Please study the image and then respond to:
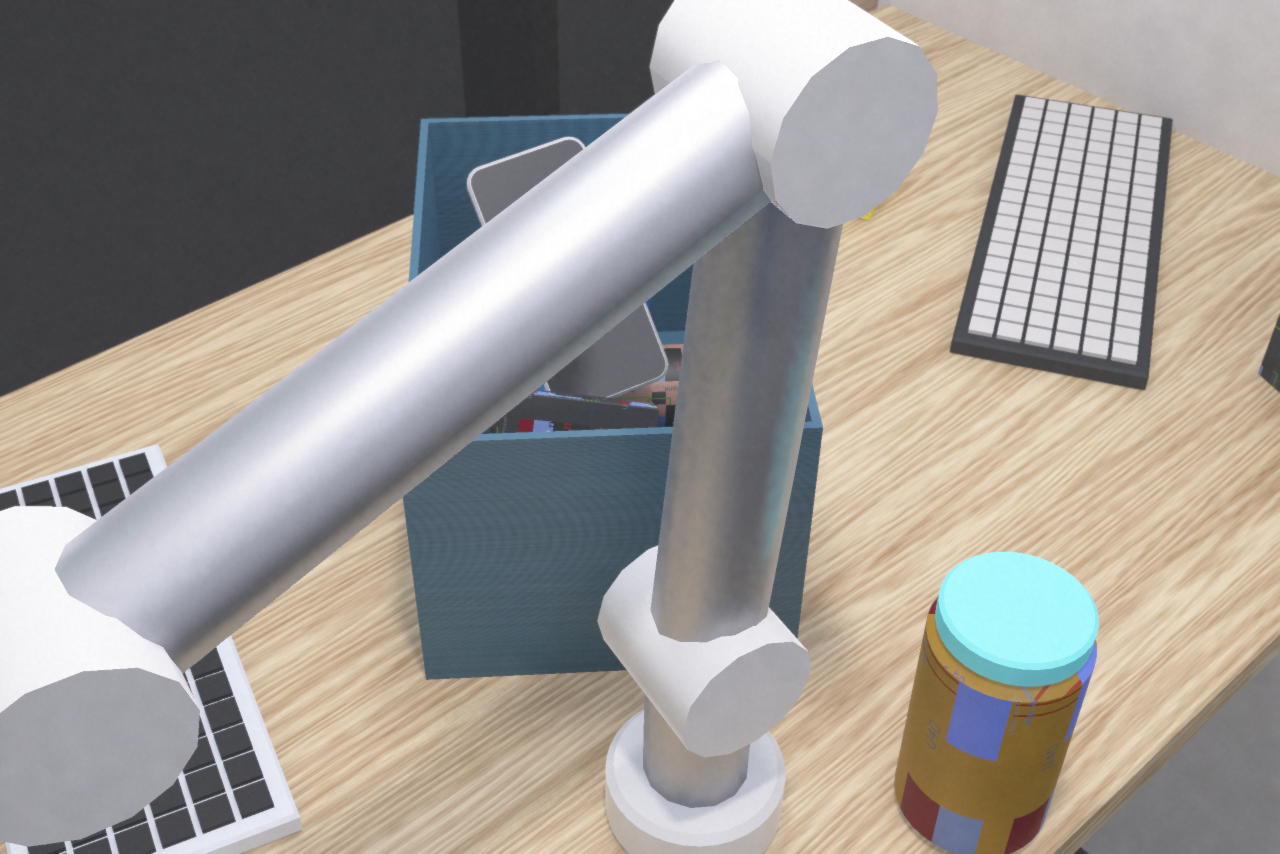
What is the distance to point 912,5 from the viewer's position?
1.41 metres

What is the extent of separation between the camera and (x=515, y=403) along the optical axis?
466 millimetres

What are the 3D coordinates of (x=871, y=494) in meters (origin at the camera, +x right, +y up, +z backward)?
(0.142, -0.041, -0.922)

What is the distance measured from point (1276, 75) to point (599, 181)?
0.89 metres

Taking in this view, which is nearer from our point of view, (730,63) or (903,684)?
(730,63)

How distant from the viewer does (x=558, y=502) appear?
729 mm

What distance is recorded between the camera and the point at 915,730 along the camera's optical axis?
705 mm

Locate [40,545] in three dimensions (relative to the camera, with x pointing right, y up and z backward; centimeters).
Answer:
(-17.2, -3.4, -43.2)

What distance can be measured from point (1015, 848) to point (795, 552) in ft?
0.58

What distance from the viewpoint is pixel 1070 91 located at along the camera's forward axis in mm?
1309

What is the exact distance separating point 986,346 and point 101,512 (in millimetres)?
574

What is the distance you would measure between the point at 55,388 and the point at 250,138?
2.11 metres

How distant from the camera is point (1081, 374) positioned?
3.298ft

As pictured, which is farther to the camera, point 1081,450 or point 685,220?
point 1081,450

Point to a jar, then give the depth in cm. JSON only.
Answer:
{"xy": [995, 702], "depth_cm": 64.9}

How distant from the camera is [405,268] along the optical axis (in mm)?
1097

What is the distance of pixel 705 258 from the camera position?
0.53 meters

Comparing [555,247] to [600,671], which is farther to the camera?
[600,671]
